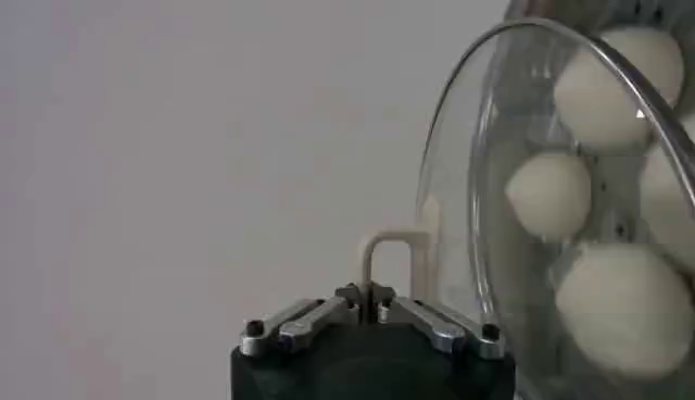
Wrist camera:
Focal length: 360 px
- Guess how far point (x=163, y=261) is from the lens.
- Approximately 56.3 centimetres.
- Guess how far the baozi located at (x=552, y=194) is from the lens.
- Approximately 28.5 centimetres.
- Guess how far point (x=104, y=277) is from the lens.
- Approximately 56.8 centimetres.
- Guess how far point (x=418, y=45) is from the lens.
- Approximately 51.8 centimetres.
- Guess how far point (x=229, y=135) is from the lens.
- Approximately 53.9 centimetres.
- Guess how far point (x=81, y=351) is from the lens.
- Approximately 58.0 centimetres.
